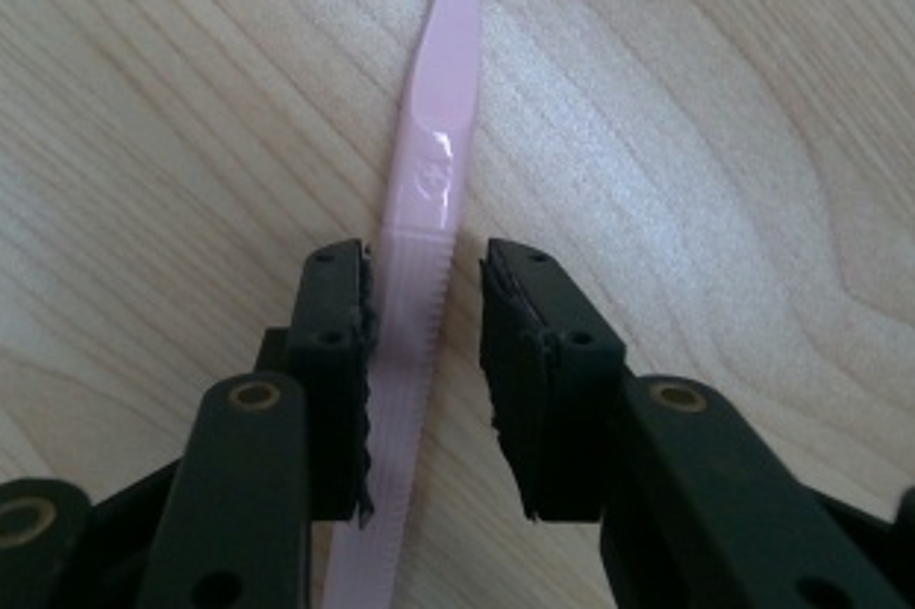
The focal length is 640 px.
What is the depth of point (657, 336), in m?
0.117
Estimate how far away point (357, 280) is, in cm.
8.5
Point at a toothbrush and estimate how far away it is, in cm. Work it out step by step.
Position in the image: (442, 86)
Edges: (378, 250), (447, 262)
Apparent size = sqrt((447 - 378)**2 + (262 - 250)**2) = 70 px
Real size ~ 1.1 cm
Depth = focal length * real size / apparent size = 640 * 1.1 / 70 = 10.1 cm
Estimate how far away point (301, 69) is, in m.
0.110
